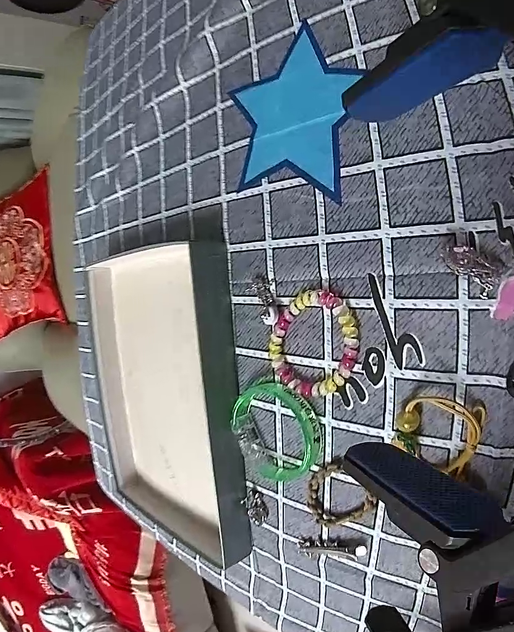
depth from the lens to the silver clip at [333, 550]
245 millimetres
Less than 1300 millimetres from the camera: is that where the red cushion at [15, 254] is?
yes
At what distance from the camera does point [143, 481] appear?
444 millimetres
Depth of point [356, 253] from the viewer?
216 millimetres
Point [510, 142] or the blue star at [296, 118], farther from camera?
the blue star at [296, 118]
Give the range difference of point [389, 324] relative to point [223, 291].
-81 millimetres
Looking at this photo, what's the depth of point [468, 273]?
163 millimetres
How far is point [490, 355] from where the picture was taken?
169 millimetres
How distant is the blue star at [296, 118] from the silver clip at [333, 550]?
311 millimetres
